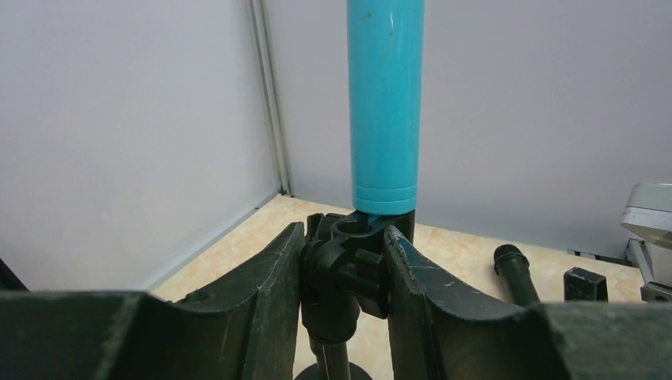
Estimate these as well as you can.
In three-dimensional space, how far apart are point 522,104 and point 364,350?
463 mm
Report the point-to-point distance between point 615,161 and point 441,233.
303 mm
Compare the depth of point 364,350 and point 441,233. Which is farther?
point 441,233
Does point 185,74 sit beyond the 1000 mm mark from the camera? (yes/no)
no
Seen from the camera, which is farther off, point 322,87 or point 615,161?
point 322,87
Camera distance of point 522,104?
571 mm
